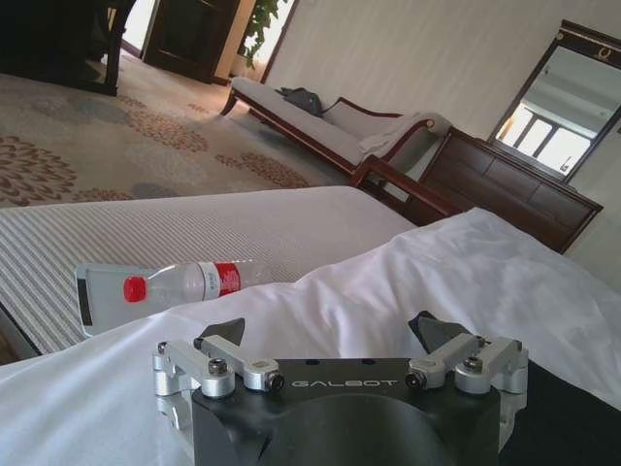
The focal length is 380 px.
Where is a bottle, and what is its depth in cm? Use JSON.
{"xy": [179, 283], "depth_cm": 49.1}
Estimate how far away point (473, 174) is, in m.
2.80
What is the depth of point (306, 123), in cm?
312.4
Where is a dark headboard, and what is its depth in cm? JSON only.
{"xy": [469, 172], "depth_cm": 281.3}
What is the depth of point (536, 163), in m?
2.96
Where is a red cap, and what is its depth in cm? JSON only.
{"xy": [134, 288], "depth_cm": 46.1}
